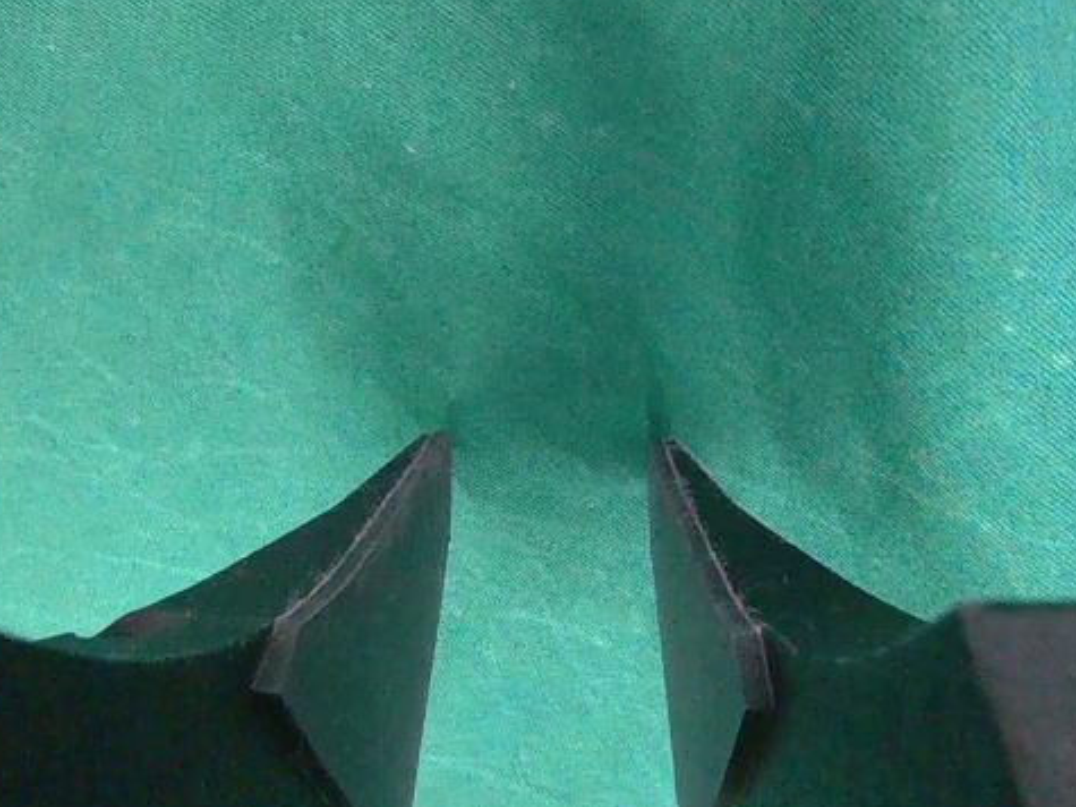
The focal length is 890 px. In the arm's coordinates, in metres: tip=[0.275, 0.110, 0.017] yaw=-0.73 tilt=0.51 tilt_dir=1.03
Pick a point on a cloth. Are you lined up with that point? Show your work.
Cloth: pixel (846, 128)
Going straight down, the gripper lands at: (553, 445)
Offset right in the image ≈ 0.044 m
Offset up in the image ≈ 0.054 m
Image right, in the arm's axes = (cos(yaw), sin(yaw)) = (cos(-0.73), sin(-0.73)) = (0.745, -0.667)
Image up, in the arm's axes = (-sin(yaw), cos(yaw)) = (0.667, 0.745)
Move = offset right × image right + offset up × image up = 0.044 × (0.745, -0.667) + 0.054 × (0.667, 0.745) = (0.069, 0.011) m
New position = tip + move = (0.275, 0.110) + (0.069, 0.011) = (0.344, 0.121) m
Distance to move = √(0.069² + 0.011²) = 0.070 m
Lined up (within 0.02 m)? 0.070 ≥ 0.02, so no
